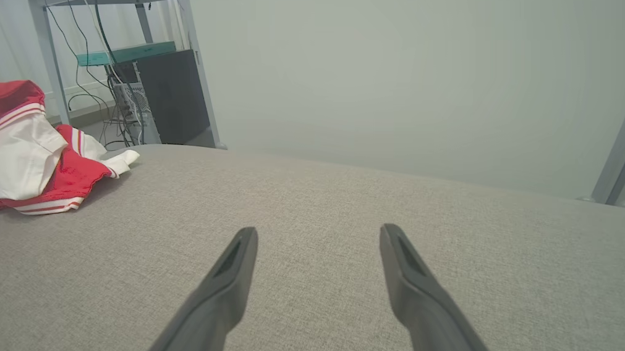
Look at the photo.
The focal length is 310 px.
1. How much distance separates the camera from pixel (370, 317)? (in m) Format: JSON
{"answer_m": 0.204}
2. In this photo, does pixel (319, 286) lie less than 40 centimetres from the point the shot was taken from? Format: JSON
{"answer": true}
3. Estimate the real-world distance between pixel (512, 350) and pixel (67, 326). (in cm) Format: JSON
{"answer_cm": 31.9}
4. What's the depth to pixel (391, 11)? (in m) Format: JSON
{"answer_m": 0.635}
